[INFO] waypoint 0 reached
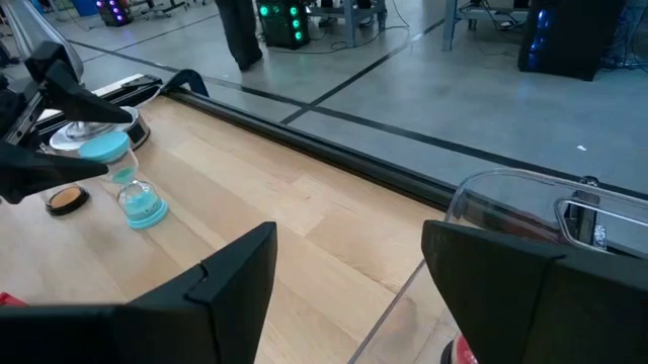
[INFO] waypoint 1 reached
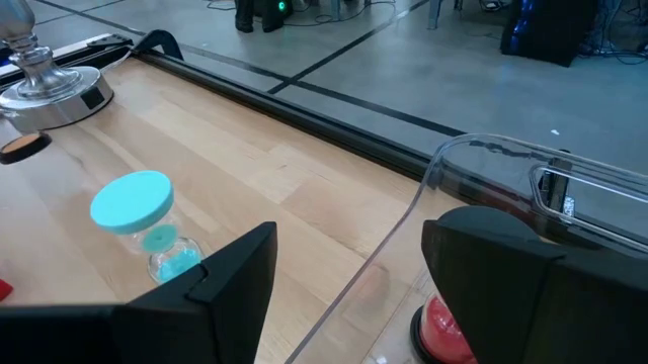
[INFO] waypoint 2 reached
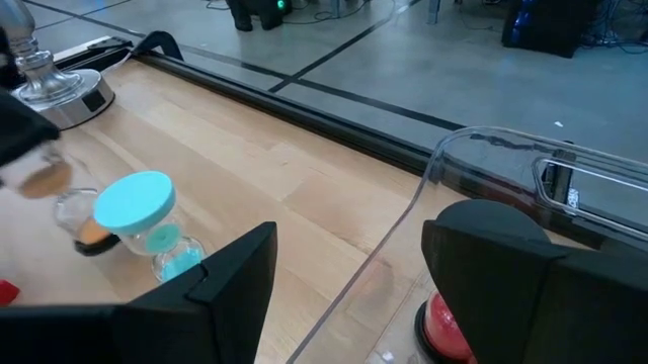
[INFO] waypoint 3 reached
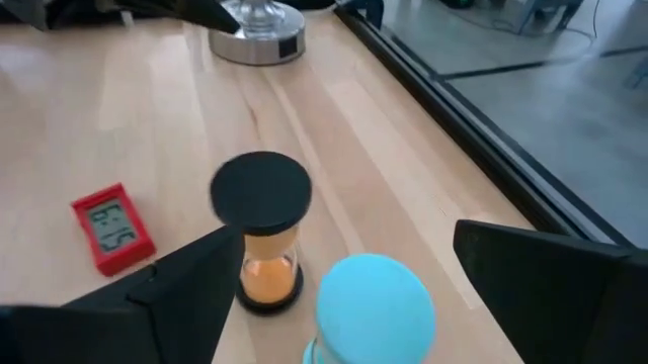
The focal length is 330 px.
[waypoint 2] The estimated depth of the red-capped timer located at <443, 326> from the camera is eighteen centimetres.
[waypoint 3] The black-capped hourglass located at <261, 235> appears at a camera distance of fourteen centimetres.
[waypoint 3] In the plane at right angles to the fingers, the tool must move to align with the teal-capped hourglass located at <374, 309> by one centimetre right and three centimetres down.
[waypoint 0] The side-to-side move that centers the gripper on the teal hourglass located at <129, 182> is twenty-one centimetres left.
